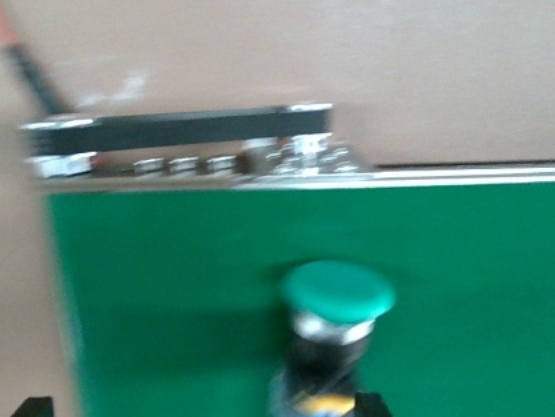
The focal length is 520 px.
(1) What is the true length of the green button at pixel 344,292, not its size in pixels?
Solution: My estimate is 4.6 centimeters.
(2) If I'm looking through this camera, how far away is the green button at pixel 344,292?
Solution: Approximately 19.9 centimeters.
